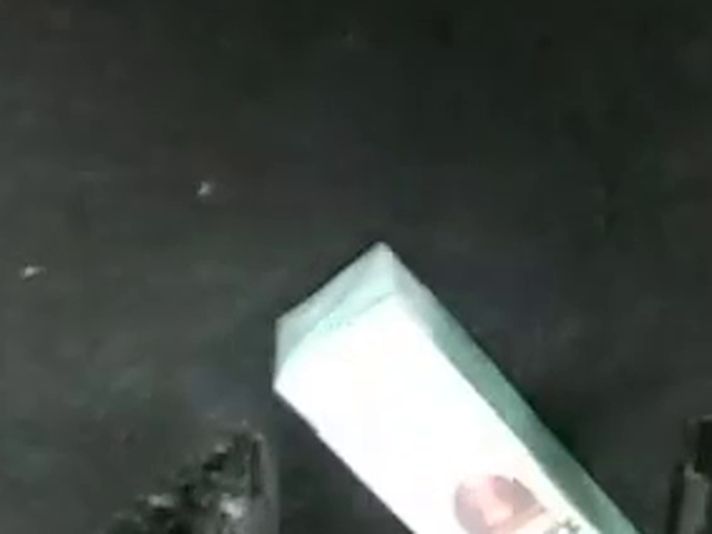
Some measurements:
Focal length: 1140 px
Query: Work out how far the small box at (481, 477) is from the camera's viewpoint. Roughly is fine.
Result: 13 centimeters.
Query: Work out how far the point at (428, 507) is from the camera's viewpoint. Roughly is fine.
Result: 13 centimeters.
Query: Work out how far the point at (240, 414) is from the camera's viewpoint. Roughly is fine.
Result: 14 centimeters.
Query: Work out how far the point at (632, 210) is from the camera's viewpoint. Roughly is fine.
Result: 13 centimeters.
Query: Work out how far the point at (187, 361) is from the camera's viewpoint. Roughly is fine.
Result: 14 centimeters.
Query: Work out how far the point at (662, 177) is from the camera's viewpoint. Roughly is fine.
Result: 13 centimeters.
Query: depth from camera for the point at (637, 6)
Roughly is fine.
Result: 12 centimeters.
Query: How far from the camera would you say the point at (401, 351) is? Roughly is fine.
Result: 12 centimeters.
